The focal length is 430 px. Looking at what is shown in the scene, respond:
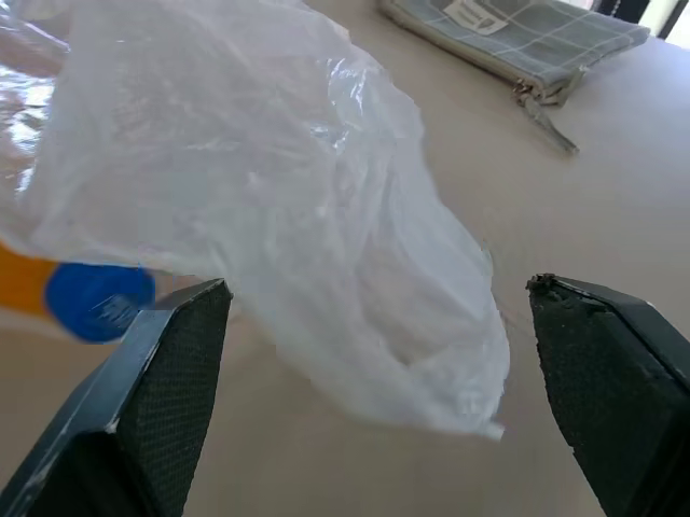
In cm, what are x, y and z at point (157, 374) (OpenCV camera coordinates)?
(-2.8, 1.8, 6.5)

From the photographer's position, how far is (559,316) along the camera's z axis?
0.290 ft

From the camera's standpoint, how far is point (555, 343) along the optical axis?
8.9 cm

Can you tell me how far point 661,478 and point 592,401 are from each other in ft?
0.051

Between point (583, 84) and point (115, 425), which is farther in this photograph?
point (583, 84)

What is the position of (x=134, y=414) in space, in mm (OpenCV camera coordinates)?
(-29, 22, 59)

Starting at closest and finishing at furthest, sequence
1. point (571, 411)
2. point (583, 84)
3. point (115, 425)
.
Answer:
point (115, 425) < point (571, 411) < point (583, 84)

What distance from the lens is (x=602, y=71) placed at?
12.96 inches

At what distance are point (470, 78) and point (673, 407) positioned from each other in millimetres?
304

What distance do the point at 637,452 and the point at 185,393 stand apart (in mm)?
73

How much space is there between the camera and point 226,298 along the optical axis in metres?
0.098

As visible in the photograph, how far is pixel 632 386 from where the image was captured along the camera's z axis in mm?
64

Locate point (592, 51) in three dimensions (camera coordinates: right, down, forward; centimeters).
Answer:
(17.9, -14.7, 29.7)

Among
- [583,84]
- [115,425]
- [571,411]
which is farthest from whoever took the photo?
[583,84]

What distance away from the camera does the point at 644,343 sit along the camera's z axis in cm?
6.6

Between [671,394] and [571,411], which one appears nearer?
[671,394]

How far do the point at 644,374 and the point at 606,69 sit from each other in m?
0.359

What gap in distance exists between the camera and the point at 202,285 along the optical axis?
9.3 centimetres

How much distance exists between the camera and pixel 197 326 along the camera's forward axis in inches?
3.21

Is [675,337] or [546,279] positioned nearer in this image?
[675,337]

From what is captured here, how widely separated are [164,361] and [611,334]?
73 millimetres

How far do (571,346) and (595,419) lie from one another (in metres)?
0.014

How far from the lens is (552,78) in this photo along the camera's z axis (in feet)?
0.925
